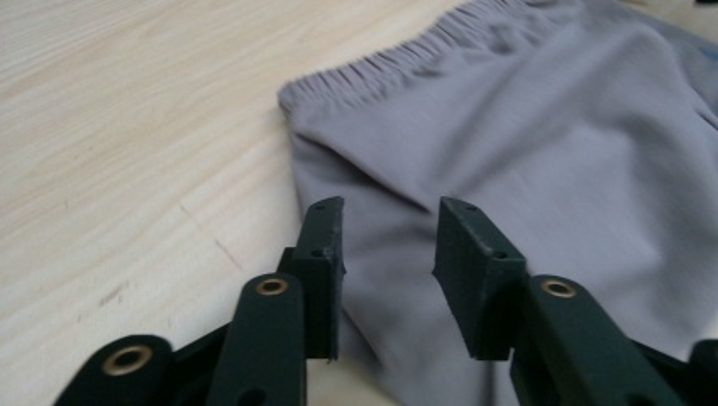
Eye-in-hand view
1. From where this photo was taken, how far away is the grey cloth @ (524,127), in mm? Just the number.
212
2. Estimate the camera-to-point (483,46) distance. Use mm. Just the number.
252
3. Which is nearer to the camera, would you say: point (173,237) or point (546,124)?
point (173,237)
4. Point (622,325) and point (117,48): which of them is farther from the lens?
point (117,48)
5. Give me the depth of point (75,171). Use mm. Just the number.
179
